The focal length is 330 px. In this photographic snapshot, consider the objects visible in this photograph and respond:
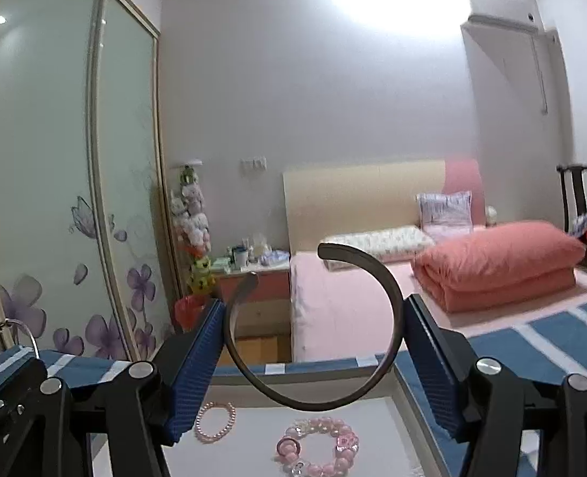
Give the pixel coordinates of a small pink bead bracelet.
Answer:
[215, 422]

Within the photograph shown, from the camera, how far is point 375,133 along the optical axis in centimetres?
221.3

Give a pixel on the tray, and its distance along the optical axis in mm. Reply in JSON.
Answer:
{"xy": [416, 412], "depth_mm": 283}

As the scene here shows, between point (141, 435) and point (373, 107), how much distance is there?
2.412 m

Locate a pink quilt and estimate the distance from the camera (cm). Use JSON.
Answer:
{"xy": [499, 263], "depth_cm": 107.6}

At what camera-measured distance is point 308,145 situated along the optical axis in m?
2.231

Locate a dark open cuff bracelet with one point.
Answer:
(394, 298)

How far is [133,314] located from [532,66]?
3.587 metres

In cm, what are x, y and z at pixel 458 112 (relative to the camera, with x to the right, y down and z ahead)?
(125.0, -94.8, 217.7)

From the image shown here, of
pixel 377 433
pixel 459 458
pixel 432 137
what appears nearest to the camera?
pixel 459 458

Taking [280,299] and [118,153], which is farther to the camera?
[280,299]

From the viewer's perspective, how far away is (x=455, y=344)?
0.262ft

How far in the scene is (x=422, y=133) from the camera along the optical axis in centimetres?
220.7

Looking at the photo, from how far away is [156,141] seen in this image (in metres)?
2.174

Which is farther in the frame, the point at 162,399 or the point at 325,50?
the point at 325,50

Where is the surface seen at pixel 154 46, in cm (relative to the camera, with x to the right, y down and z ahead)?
(-107.5, -141.7, 204.6)

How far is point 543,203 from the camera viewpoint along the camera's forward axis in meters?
2.273

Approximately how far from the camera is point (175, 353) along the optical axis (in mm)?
82

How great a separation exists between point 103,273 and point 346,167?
1.656 metres

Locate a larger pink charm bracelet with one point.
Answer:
(318, 448)

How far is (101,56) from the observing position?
1.335 meters

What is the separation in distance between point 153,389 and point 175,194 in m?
2.212
